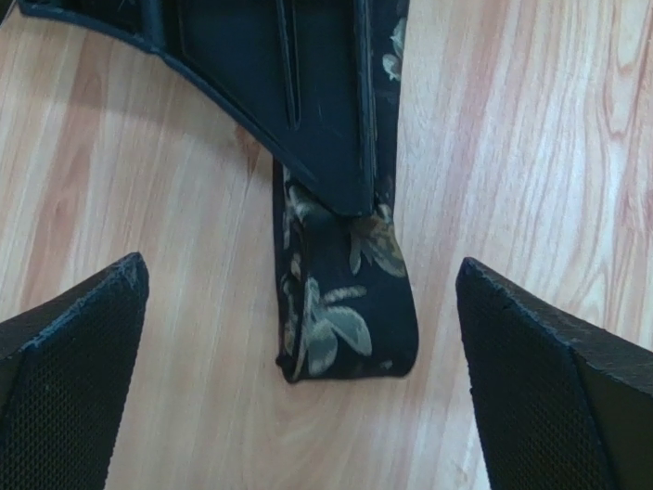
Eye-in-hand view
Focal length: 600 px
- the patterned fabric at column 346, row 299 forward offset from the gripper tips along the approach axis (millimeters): 12
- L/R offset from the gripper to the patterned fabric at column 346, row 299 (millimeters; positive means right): 14
